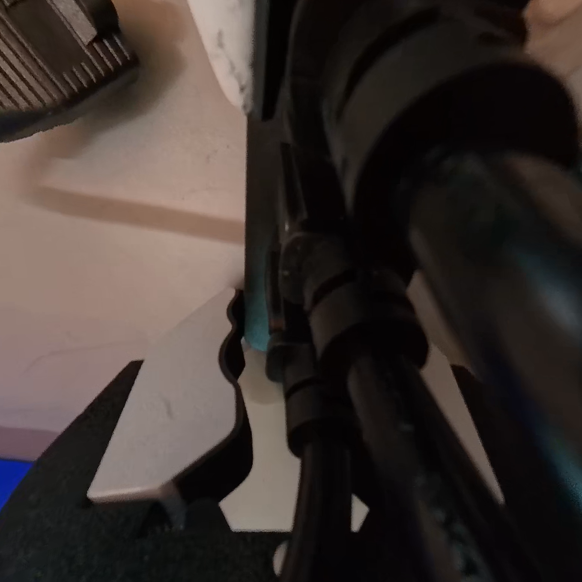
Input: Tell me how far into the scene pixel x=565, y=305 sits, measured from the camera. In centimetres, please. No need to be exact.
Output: 2 cm
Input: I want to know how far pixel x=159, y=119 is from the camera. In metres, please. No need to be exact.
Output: 0.13 m
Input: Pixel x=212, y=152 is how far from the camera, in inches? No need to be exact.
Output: 5 in
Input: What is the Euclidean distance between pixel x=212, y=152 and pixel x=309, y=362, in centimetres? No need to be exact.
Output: 9 cm
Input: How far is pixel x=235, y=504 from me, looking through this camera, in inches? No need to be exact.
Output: 7 in
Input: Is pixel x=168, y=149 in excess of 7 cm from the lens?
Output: Yes
